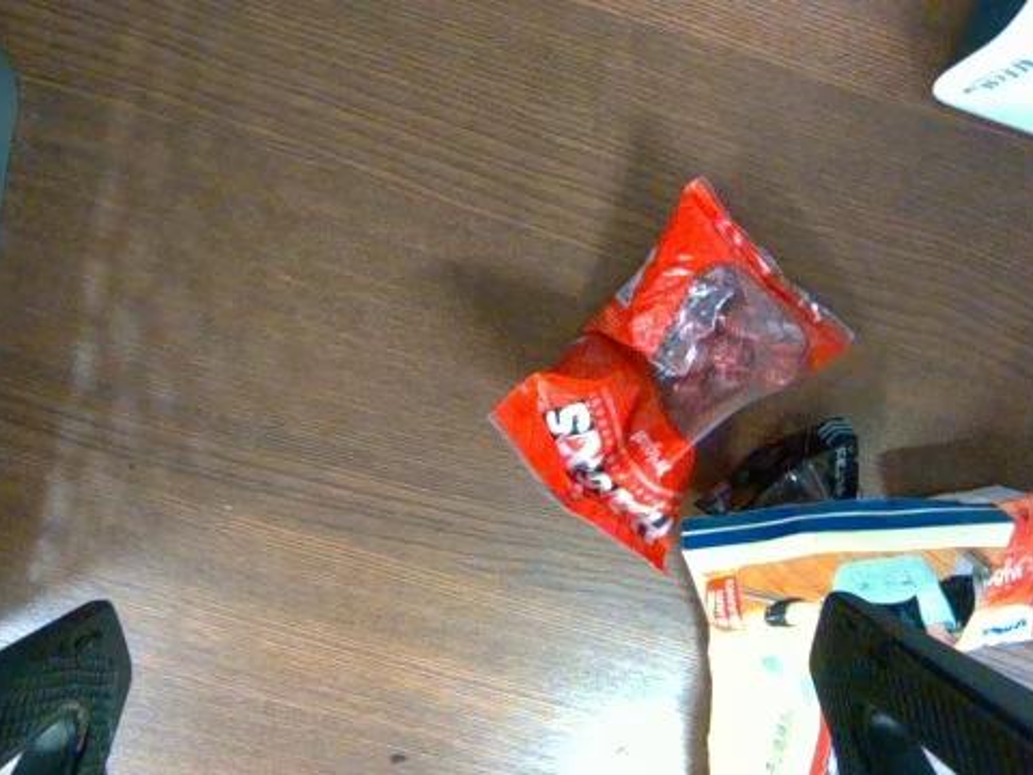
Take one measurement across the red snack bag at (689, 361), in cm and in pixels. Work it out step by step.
Real span ≈ 14.0 cm
Edge pixels: (564, 505), (773, 265)
Span in pixels = √((773 - 564)² + (505 - 265)²) = 318 px
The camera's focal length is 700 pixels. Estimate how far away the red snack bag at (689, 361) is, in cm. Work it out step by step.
Distance from the camera = focal length × real span / span in pixels = 700 × 14.0 / 318 = 30.8 cm
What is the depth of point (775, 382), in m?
0.31
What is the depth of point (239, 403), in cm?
34.3
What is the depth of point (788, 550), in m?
0.28
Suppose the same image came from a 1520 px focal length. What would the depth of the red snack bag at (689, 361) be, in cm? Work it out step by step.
Distance from the camera = focal length × real span / span in pixels = 1520 × 14.0 / 318 = 66.9 cm
